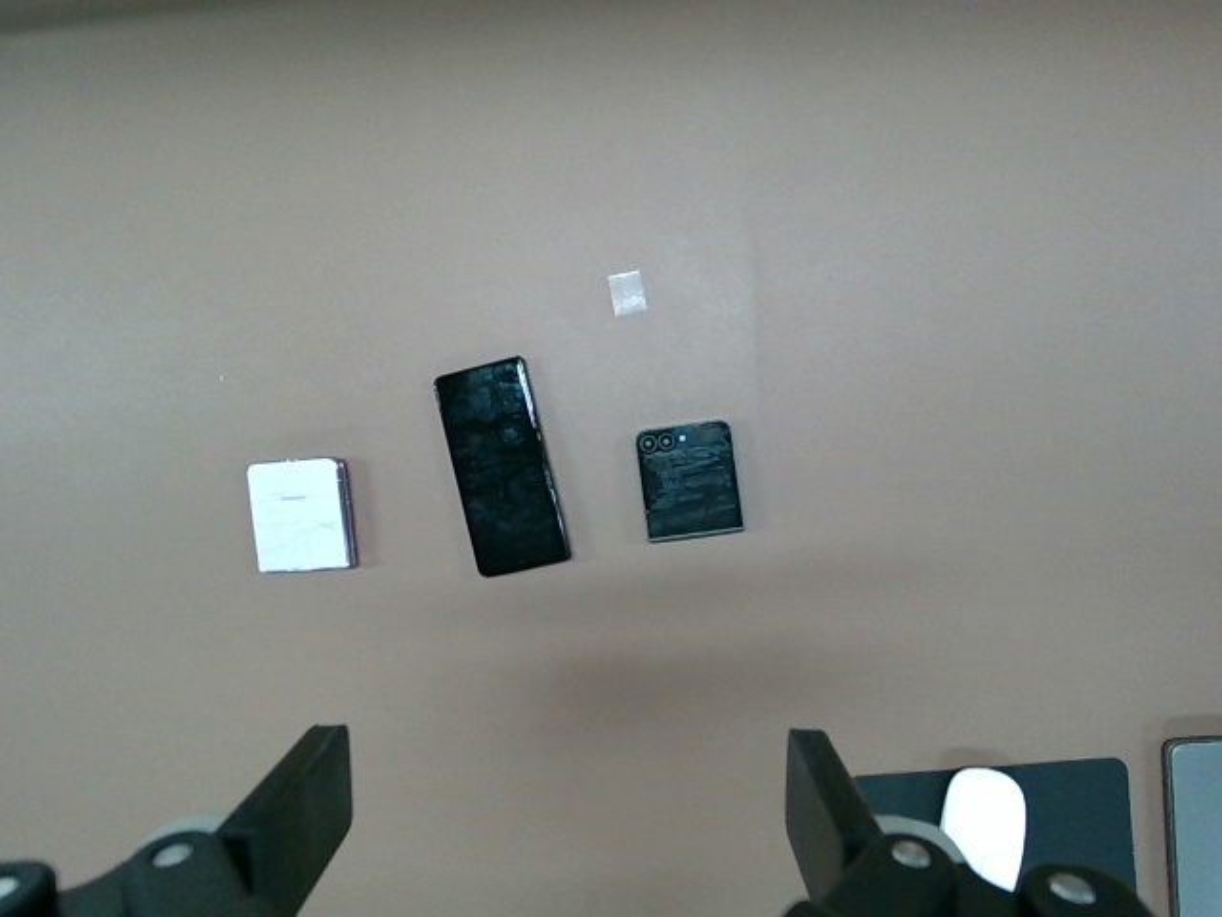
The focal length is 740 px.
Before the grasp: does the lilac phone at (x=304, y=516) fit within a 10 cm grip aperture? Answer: Yes
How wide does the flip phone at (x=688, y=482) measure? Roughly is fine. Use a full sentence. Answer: A gripper closing on the flip phone at (x=688, y=482) needs an opening of about 7 cm.
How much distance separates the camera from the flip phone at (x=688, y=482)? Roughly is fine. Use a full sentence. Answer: The picture puts the flip phone at (x=688, y=482) at a depth of 55 cm.
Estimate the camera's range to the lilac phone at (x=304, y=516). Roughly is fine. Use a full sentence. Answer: The lilac phone at (x=304, y=516) is at a depth of 57 cm.
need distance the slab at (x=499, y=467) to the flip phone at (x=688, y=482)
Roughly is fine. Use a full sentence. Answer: The straight-line distance between the slab at (x=499, y=467) and the flip phone at (x=688, y=482) is 14 cm.
